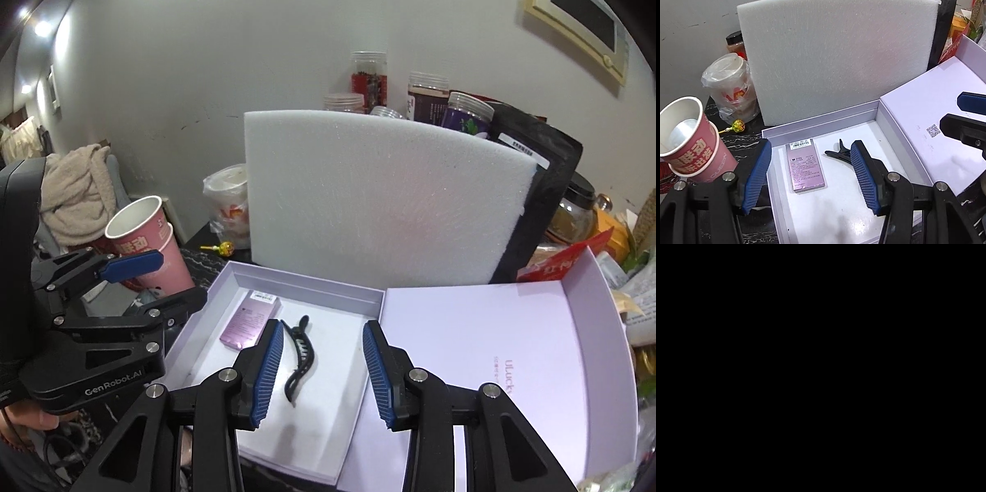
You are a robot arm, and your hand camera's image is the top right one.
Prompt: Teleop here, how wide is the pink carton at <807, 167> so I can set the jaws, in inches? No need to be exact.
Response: ~2 in.

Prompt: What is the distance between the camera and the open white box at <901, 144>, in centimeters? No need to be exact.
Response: ~25 cm.

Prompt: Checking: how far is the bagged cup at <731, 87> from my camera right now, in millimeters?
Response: ~304 mm.

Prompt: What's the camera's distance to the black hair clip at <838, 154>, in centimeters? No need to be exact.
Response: ~27 cm.

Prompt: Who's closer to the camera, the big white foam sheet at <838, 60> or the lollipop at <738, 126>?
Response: The big white foam sheet.

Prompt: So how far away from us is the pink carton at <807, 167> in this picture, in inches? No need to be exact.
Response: ~10 in.

